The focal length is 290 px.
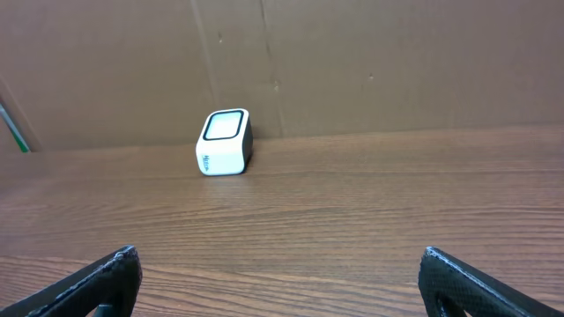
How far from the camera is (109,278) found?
0.255ft

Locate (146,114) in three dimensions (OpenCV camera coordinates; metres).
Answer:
(-0.338, -0.110, 0.725)

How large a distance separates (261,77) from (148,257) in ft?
1.33

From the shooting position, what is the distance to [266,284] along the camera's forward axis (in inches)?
11.85

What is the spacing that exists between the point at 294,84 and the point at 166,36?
29.7 cm

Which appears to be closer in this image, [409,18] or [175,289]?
[175,289]

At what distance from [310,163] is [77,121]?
68.8 centimetres

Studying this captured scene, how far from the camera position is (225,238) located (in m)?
0.38

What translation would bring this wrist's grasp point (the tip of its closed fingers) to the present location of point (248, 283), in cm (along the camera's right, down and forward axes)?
(-3.3, 10.1, 21.1)

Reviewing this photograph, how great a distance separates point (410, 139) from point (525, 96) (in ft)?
0.69

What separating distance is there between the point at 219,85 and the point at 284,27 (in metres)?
0.19

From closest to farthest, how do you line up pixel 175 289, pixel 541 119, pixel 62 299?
pixel 62 299, pixel 175 289, pixel 541 119

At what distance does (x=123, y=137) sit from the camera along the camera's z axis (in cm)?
78.0

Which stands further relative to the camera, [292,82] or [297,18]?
[292,82]

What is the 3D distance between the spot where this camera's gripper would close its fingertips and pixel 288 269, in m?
0.24

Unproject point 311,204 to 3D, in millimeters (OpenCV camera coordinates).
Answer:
(46, 68, 413)

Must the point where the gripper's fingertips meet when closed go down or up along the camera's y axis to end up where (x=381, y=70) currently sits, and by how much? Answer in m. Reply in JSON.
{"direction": "up", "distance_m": 0.202}

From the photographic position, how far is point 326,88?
587mm

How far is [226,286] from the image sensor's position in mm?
308

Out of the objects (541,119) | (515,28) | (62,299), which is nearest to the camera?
(62,299)

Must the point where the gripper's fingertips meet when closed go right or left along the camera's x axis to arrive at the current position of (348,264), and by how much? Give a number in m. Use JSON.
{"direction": "right", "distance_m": 0.075}

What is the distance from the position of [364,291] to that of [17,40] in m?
0.96

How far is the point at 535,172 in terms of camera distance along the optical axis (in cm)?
40.0

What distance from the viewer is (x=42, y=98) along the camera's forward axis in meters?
0.79

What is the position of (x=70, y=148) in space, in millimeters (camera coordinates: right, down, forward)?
(-631, -27, 853)

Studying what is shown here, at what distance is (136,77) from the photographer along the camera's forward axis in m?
0.68

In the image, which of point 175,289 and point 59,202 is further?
point 59,202
